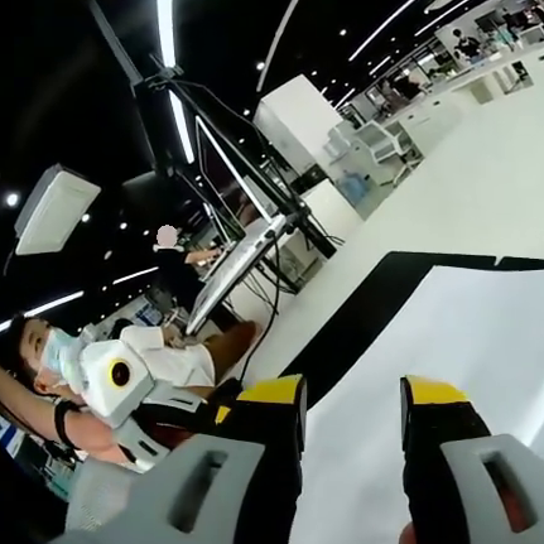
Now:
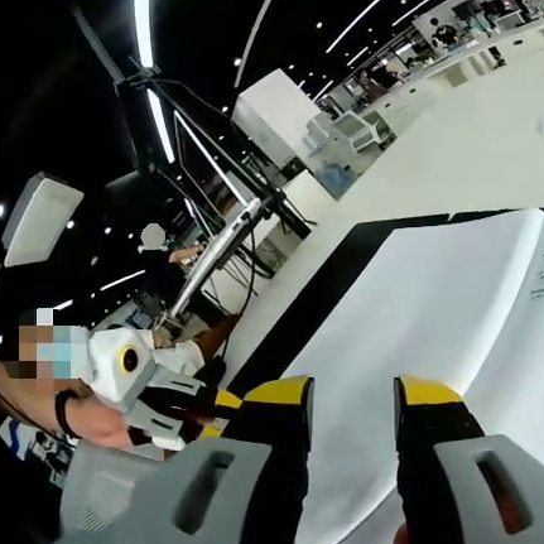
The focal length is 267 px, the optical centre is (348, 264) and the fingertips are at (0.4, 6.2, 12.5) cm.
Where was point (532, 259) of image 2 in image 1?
out of view
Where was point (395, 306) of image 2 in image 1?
[439, 358]
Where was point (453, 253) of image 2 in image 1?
[502, 304]
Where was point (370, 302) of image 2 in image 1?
[409, 348]
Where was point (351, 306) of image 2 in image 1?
[388, 348]
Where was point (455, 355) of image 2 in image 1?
[505, 425]
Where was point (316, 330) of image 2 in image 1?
[348, 368]
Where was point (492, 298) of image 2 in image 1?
out of view
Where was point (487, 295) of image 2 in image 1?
[542, 364]
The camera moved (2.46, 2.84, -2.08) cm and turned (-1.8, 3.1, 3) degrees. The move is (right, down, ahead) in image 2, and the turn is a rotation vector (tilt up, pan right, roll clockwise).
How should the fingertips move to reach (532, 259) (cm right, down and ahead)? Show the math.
Match in image 1: out of view, so can't triangulate
Depth: about 13.2 cm
Right of the camera: about 11.0 cm
Down from the camera: about -0.3 cm
Offset = (right, down, depth) - fingertips = (11.0, -0.3, 13.2) - (0.4, 6.2, 12.5) = (10.6, -6.5, 0.7) cm
Between the fingers? no
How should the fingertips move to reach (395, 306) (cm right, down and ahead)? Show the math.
Match in image 1: (439, 358)
Lens distortion: too large to triangulate
Depth: about 20.8 cm
Right of the camera = (x - centre x) * depth / focal length = (395 - 348) * 20.8 / 267 = 3.7 cm
Down from the camera = (y - centre y) * depth / focal length = (306 - 264) * 20.8 / 267 = 3.3 cm
Offset = (right, down, depth) - fingertips = (3.7, 3.3, 20.8) - (0.4, 6.2, 12.5) = (3.3, -2.9, 8.3) cm
Between the fingers? no
